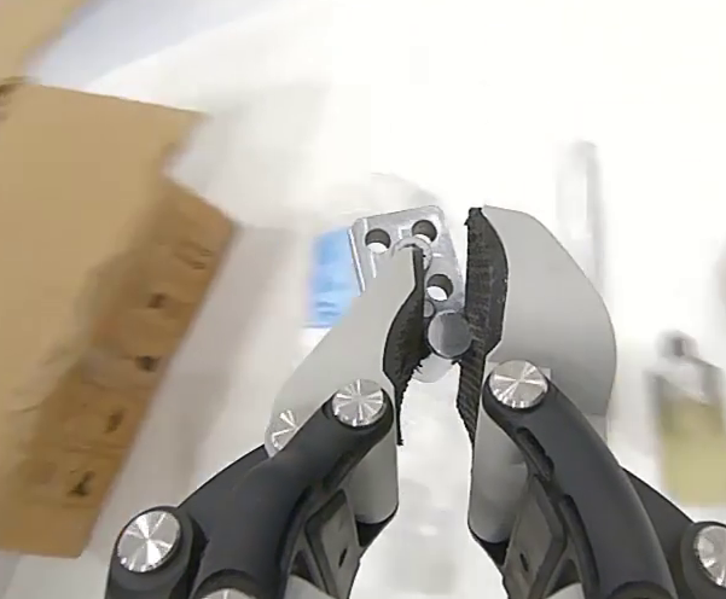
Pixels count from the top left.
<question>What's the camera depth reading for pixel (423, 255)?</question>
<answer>12.4 cm.</answer>
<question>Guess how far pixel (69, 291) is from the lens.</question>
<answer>25.9 cm.</answer>
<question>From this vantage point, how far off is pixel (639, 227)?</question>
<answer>24.5 cm.</answer>
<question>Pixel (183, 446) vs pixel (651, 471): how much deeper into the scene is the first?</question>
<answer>17.1 cm.</answer>
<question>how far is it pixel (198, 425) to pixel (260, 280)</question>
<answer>9.4 cm.</answer>
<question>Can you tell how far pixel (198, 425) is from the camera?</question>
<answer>37.7 cm.</answer>
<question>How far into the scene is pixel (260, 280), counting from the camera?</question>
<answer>39.7 cm.</answer>
